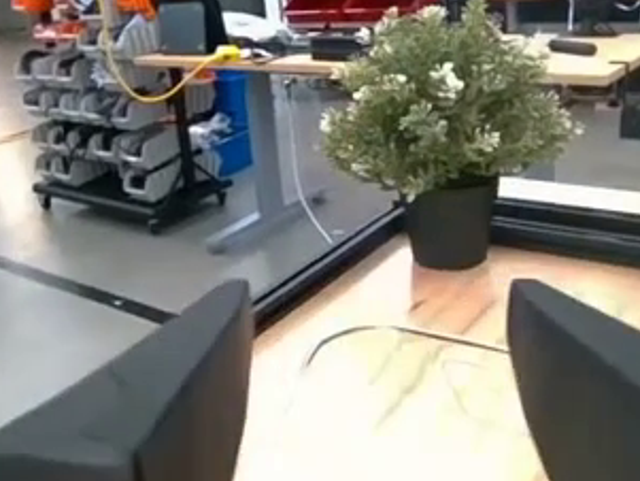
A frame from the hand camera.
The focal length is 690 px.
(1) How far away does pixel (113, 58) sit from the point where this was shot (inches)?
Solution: Pixel (113, 58) sits about 112.7 inches away.
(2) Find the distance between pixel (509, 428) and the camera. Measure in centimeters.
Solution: Looks like 40.5 centimeters.
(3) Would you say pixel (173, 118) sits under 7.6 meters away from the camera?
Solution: Yes.
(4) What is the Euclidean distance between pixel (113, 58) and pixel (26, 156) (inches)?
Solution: Roughly 91.3 inches.
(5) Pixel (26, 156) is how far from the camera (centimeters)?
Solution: It's roughly 483.7 centimeters from the lens.
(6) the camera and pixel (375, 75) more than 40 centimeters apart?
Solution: Yes.
